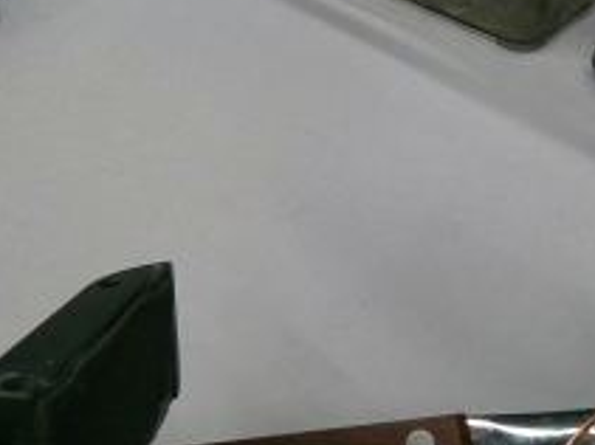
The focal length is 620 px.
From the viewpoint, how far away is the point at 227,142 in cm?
20.6

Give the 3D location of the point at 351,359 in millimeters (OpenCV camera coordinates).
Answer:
(13, 33, 145)

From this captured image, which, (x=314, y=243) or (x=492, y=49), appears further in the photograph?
(x=492, y=49)

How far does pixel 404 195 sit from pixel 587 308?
6.0cm

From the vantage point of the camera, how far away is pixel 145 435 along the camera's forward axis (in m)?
0.080

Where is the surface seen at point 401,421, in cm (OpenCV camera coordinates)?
(2.2, 4.2, 12.5)

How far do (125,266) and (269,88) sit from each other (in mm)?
84

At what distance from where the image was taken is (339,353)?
146mm

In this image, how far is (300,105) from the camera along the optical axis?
0.213 m

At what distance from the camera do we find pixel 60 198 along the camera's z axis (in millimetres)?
201

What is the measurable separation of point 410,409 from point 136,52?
0.602 ft

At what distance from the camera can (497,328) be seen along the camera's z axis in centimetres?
14.3

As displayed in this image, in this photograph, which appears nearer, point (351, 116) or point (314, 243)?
point (314, 243)

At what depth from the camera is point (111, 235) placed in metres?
0.186

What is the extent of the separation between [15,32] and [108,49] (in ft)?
0.170

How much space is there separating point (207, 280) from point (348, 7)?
0.139m

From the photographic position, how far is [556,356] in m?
0.136

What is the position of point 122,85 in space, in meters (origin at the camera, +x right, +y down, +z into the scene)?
(-0.064, -0.051, 0.238)

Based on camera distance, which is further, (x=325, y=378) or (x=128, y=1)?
(x=128, y=1)

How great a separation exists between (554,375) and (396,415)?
37 millimetres

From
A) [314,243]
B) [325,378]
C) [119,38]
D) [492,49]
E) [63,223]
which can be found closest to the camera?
[325,378]

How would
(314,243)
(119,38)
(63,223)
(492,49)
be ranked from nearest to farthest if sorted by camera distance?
(314,243)
(63,223)
(492,49)
(119,38)

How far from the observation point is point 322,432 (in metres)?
0.125
